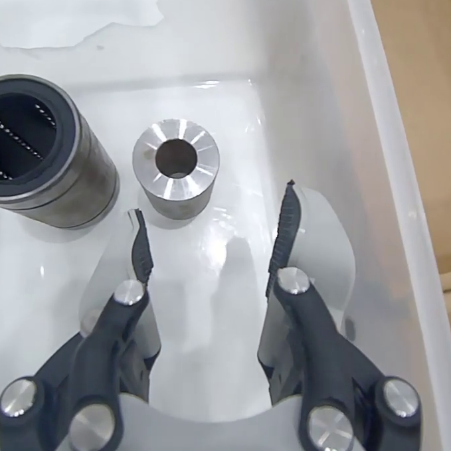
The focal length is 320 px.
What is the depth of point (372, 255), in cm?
10.9
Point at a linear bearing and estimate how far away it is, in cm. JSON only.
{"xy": [27, 148], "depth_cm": 15.3}
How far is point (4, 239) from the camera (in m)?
0.18
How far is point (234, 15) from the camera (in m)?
0.16
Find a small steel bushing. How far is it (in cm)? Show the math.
Location: (175, 165)
Edges: (132, 155), (215, 179)
Apparent size = sqrt((215 - 132)**2 + (179 - 155)**2) = 86 px
Real size ~ 3.8 cm
Distance from the camera = focal length * real size / apparent size = 320 * 3.8 / 86 = 14.1 cm
